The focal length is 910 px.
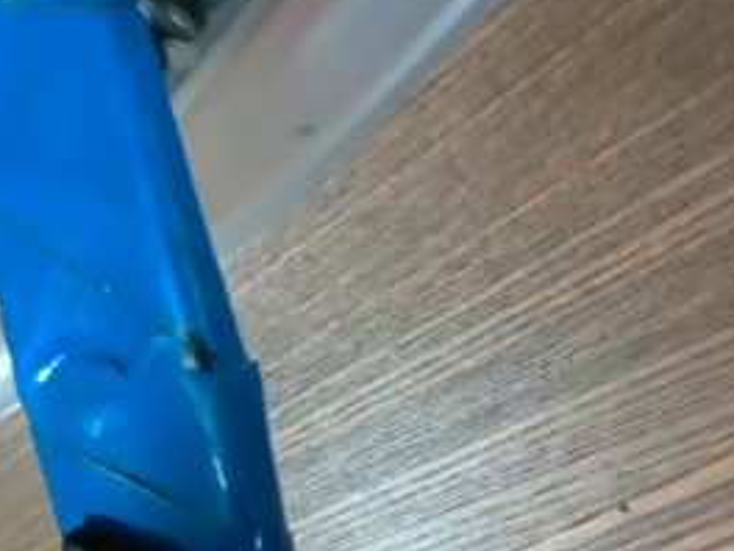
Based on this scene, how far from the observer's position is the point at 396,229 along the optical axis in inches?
5.94

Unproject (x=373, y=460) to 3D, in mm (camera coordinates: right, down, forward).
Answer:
(1, 36, 177)

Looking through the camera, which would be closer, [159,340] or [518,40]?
[159,340]

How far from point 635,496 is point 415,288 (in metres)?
0.056

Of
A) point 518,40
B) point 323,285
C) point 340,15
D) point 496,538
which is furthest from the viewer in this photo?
point 496,538

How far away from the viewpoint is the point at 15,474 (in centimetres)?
19.7

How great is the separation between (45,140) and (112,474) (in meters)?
0.027

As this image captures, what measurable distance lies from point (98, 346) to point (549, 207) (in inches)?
3.58

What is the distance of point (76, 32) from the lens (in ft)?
0.221

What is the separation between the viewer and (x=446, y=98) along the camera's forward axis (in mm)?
138

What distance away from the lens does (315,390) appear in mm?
170

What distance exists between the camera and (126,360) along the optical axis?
69 mm

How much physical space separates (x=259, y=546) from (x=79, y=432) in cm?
1.7

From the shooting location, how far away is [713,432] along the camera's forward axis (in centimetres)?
16.1

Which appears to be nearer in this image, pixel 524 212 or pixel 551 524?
pixel 524 212

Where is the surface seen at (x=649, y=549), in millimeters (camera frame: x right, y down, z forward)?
(51, 51, 177)

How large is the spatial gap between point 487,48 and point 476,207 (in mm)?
25

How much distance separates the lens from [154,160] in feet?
0.221

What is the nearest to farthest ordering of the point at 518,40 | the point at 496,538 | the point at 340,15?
the point at 340,15 < the point at 518,40 < the point at 496,538

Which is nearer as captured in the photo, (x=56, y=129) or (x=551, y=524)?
(x=56, y=129)

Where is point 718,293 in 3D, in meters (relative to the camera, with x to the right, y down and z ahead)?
(0.052, 0.003, 0.148)

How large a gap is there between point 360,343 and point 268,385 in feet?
0.069

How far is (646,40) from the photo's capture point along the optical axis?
0.429 feet
